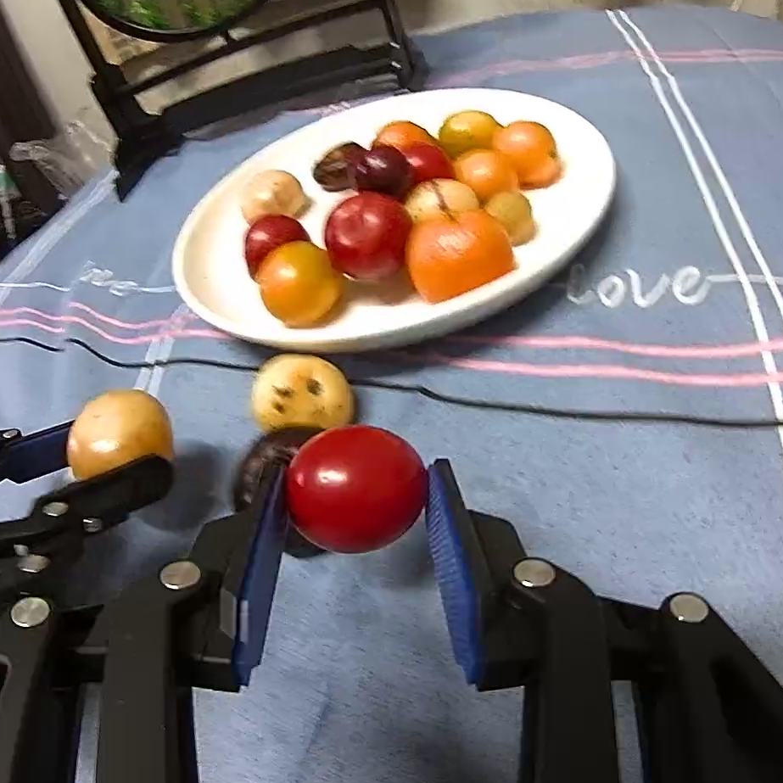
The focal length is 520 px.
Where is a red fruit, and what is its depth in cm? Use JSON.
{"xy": [356, 488], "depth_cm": 11.1}
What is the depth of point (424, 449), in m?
0.189
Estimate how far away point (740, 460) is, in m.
0.137
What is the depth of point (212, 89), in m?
0.515
